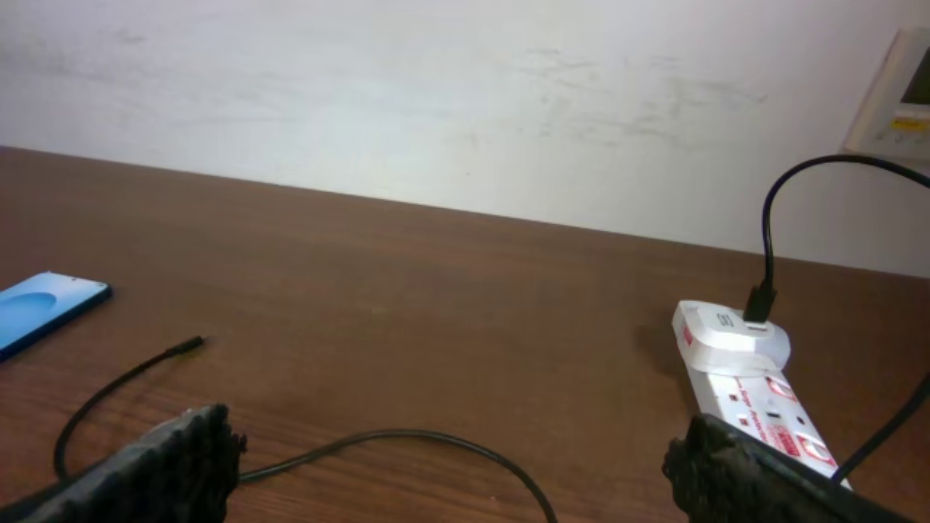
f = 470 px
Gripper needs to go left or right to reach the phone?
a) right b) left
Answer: b
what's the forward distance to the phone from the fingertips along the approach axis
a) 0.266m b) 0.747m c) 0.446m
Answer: a
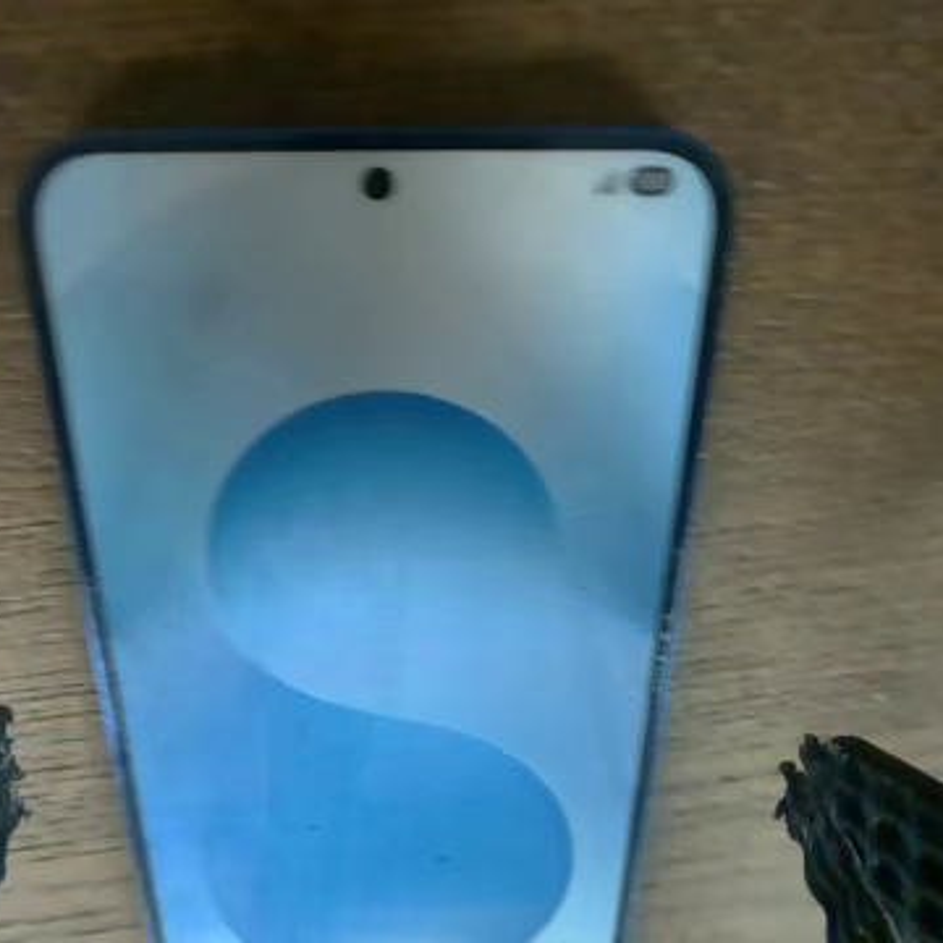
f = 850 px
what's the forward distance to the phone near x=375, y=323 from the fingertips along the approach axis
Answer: 0.021m
